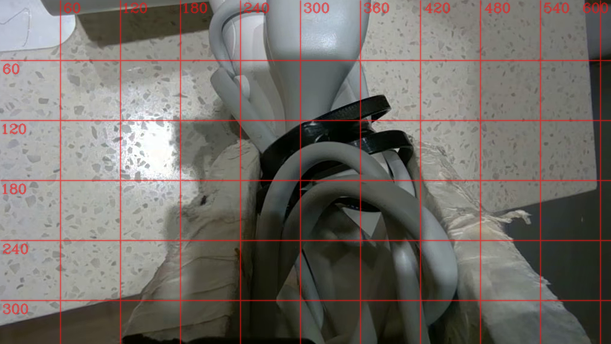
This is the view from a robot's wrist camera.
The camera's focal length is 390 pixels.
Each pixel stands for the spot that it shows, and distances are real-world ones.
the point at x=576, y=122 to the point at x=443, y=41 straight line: 14 cm
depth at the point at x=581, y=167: 31 cm
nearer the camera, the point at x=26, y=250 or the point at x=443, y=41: the point at x=26, y=250
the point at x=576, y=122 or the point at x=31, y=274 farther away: the point at x=576, y=122
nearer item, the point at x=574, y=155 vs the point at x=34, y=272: the point at x=34, y=272
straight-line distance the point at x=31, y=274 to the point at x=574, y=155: 38 cm
